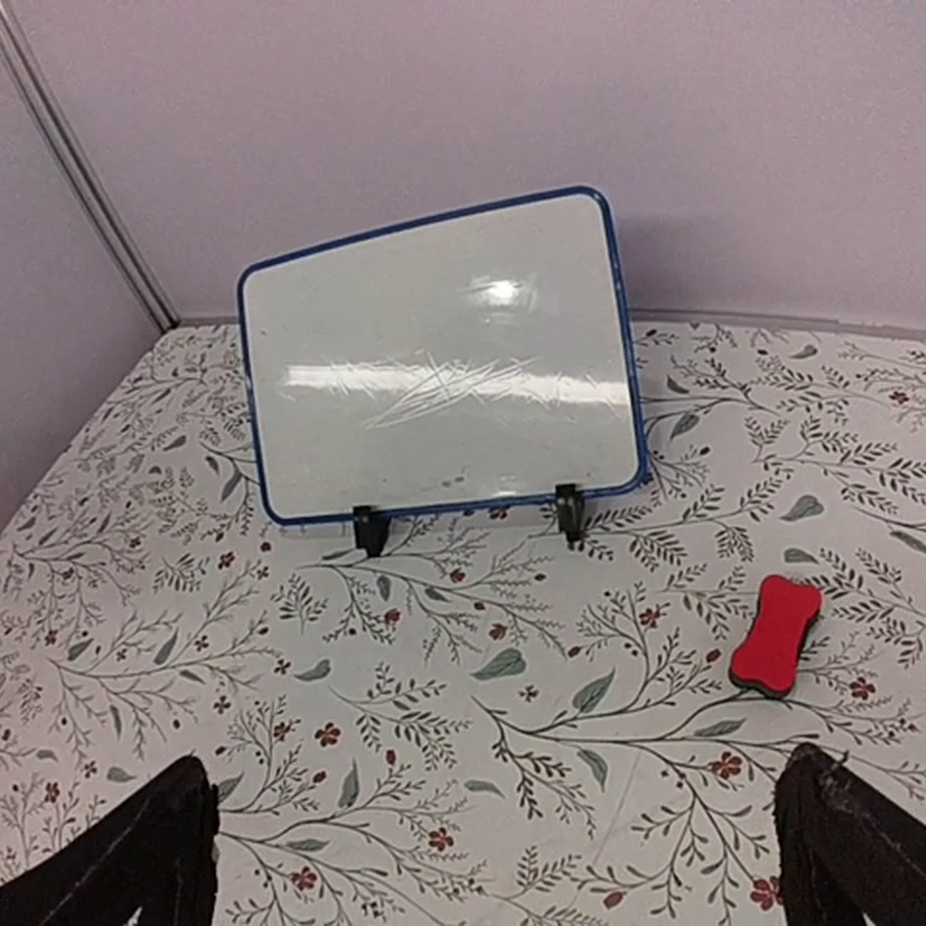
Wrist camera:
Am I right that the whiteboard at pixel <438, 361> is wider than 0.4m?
no
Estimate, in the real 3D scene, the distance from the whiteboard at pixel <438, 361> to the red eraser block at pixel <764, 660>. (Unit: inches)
11.4
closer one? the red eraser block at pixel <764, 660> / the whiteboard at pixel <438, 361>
red eraser block
